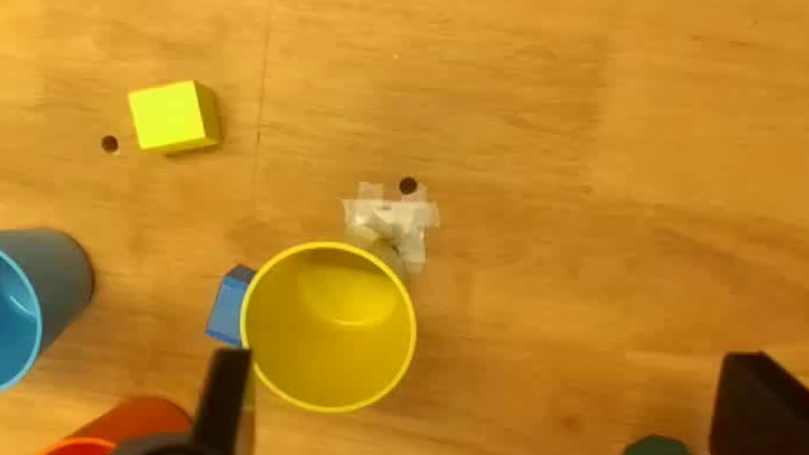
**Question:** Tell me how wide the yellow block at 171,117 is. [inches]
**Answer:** It's about 1.7 inches across.

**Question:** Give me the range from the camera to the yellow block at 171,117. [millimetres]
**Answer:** Maybe 419 millimetres.

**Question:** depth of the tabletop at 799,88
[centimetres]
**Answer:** 39.5 centimetres, roughly.

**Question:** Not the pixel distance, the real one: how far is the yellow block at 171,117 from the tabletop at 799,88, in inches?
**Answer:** roughly 11.5 inches

